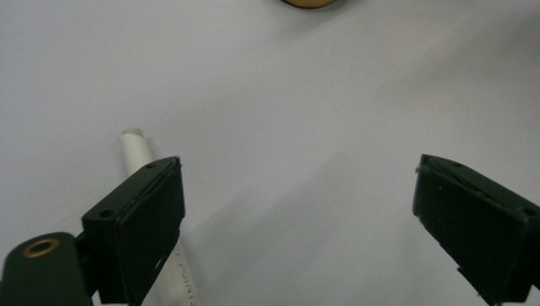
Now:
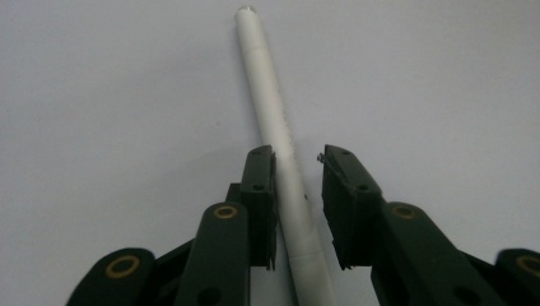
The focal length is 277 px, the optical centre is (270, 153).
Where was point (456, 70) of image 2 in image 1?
[345, 144]
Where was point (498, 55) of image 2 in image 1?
[379, 120]
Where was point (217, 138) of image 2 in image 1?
hidden
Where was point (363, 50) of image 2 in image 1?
[256, 144]
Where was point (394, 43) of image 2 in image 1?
[284, 131]
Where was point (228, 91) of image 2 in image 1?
hidden
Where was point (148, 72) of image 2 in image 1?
[27, 221]
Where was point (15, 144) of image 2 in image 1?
out of view
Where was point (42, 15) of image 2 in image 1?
out of view
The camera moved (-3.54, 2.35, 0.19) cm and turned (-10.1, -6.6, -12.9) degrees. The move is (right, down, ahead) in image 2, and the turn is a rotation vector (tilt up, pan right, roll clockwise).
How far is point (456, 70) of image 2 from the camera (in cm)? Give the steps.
Match in image 1: (345, 144)
Lens distortion: small
Corrected for the turn = (345, 144) rotated by (10.1, 6.6, 12.9) degrees = (388, 115)
Disparity in x = 388 - 456 = -68 px
Pixels from centre = 388 - 270 = 118 px
Depth = (focal length * move right - pixels from centre * move ahead) / disparity = (277 * (-3.54) - 118 * 0.19) / (-68) = (-980.58 - 22.42) / (-68) = -1003 / (-68) = 14.8 cm
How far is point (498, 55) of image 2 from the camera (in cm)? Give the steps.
Match in image 1: (379, 120)
Lens distortion: small
Corrected for the turn = (379, 120) rotated by (10.1, 6.6, 12.9) degrees = (433, 98)
Disparity in x = 433 - 498 = -65 px
Pixels from centre = 433 - 270 = 163 px
Depth = (focal length * move right - pixels from centre * move ahead) / disparity = (277 * (-3.54) - 163 * 0.19) / (-65) = (-980.58 - 30.97) / (-65) = -1011.55 / (-65) = 15.6 cm
